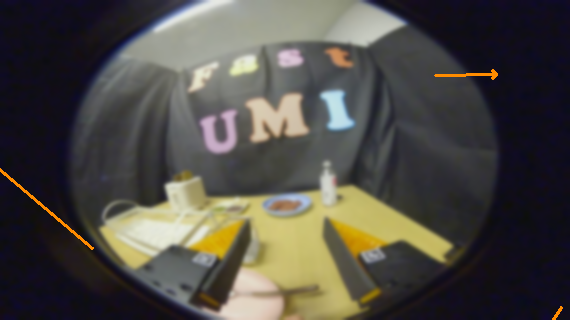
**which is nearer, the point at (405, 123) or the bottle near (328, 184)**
The bottle near (328, 184).

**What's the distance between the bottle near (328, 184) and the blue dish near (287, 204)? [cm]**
18.3 cm.

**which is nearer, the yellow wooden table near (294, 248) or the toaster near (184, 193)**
The yellow wooden table.

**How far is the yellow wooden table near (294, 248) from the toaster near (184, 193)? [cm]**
51.1 cm.

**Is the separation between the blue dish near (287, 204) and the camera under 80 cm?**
Yes.

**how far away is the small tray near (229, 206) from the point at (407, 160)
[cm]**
97.1 cm.

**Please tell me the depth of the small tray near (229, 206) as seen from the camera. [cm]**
58.2 cm.

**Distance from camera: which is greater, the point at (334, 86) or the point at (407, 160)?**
The point at (334, 86).

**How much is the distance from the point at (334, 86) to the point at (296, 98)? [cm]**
27.1 cm.

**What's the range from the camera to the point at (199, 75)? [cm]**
82.7 cm.

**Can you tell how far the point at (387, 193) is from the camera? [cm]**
73.6 cm.

